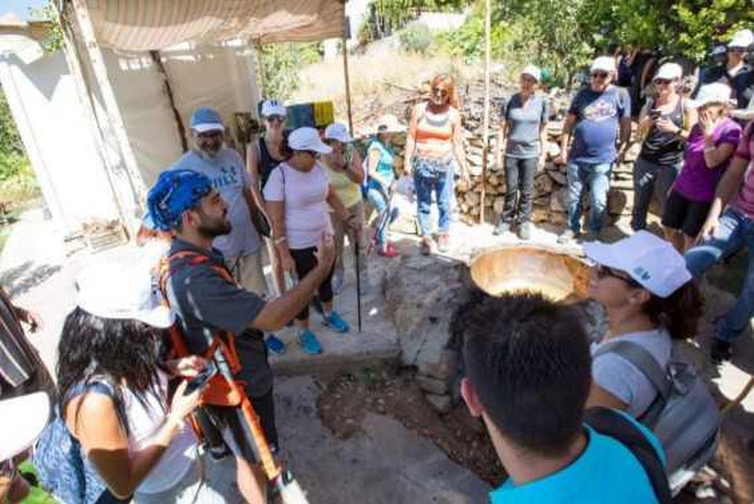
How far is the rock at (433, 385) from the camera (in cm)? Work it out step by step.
Opposite edges: (415, 379), (447, 388)
Physical size ~ 24.0 cm
Size in the image = sqrt((447 - 415)**2 + (388 - 379)**2) = 33 px
Focal length ~ 460 px
Distance = focal length * physical size / size in the image = 460 * 24.0 / 33 = 334.5 cm
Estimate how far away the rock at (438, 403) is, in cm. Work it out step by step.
Opposite edges: (425, 398), (450, 398)
Physical size ~ 17.2 cm
Size in the image = 450 - 425 = 25 px
Distance = focal length * physical size / size in the image = 460 * 17.2 / 25 = 316.5 cm
